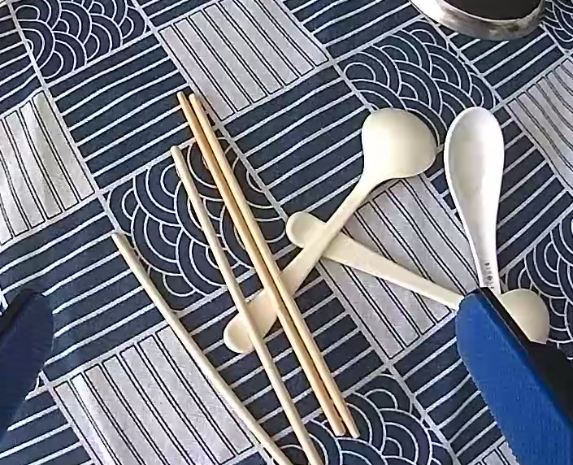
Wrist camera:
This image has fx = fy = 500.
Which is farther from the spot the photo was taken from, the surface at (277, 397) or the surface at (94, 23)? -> The surface at (94, 23).
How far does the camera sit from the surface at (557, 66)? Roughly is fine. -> Approx. 0.28m.
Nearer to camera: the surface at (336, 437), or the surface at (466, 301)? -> The surface at (466, 301).
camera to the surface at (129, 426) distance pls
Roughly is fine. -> Approx. 0.22m.
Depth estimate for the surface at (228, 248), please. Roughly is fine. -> Approx. 0.25m.
